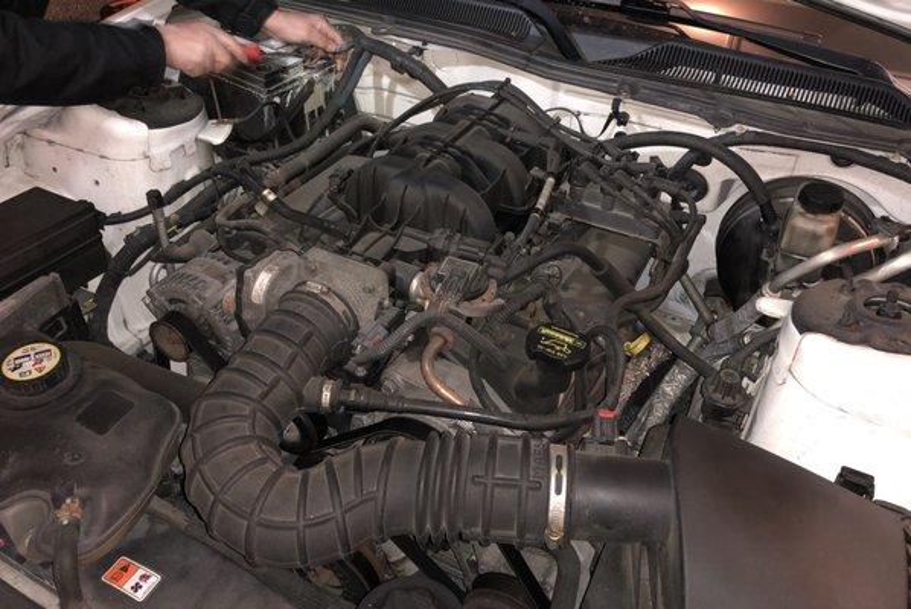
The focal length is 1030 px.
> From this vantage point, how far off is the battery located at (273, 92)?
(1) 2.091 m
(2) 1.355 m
(2) 1.355 m
